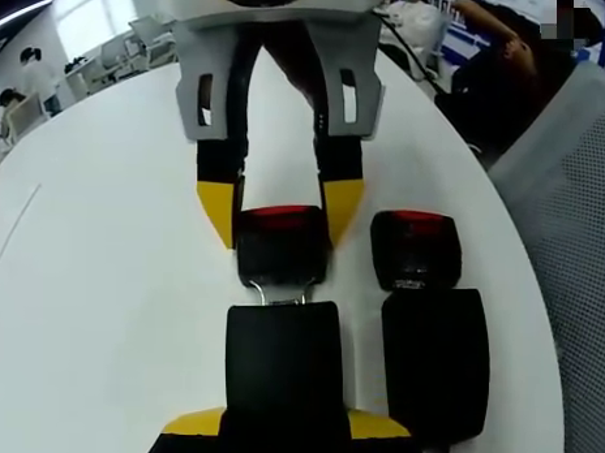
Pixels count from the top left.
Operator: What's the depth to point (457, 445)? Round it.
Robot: 10 cm
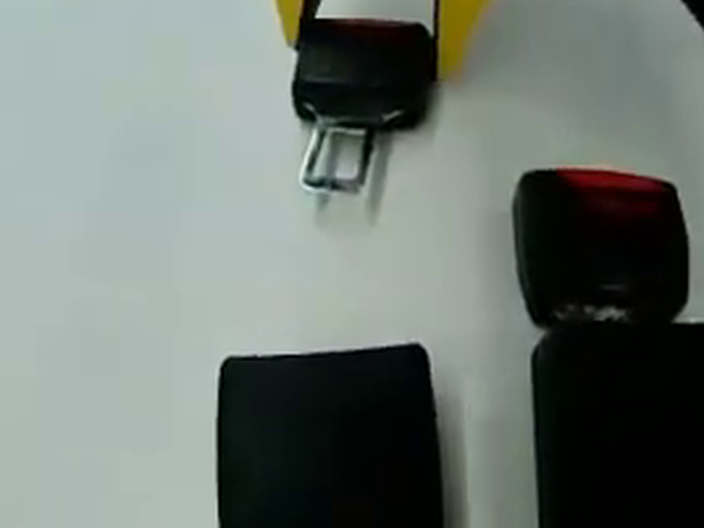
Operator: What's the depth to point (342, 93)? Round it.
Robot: 20 cm
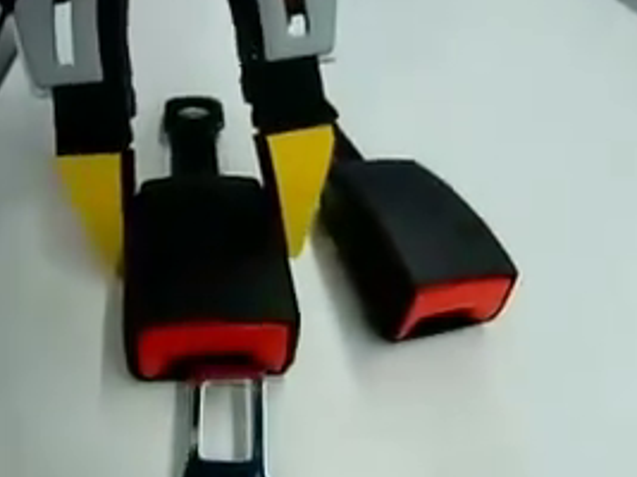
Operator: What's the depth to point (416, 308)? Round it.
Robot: 16 cm
